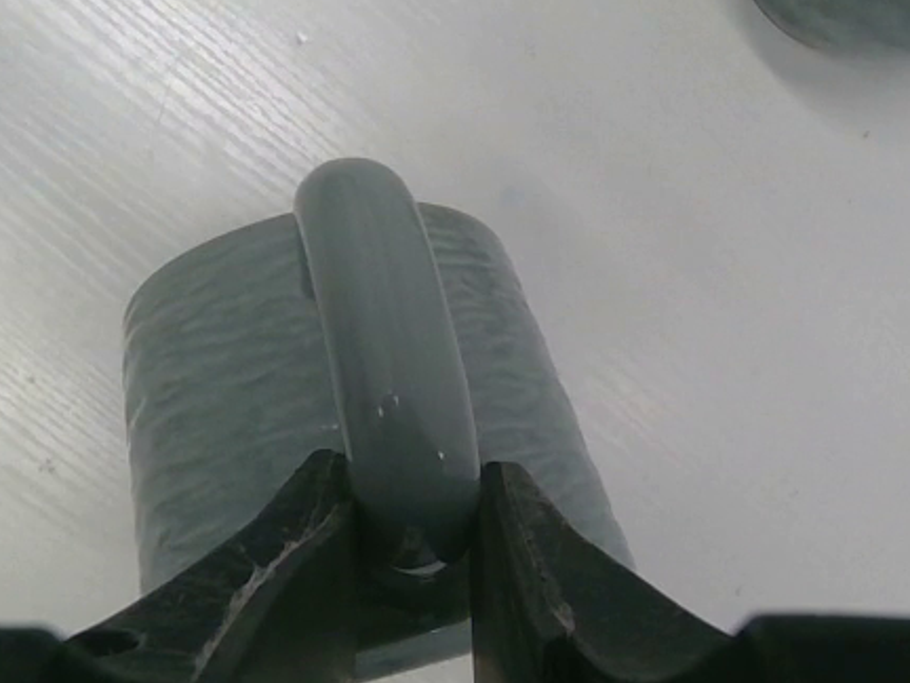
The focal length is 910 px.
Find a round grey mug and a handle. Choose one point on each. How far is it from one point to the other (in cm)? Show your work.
Round grey mug: at (331, 334), depth ~ 12.6 cm
Handle: at (369, 256), depth ~ 12.9 cm
Difference across the image ~ 1.2 cm
Depth difference = 12.9 - 12.6 = 0.3 cm
Distance = sqrt(difference across the image**2 + depth difference**2) = sqrt(1.2**2 + 0.3**2) = 1.2 cm
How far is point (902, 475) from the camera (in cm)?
32.2
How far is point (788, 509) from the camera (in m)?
0.31
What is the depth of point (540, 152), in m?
0.27
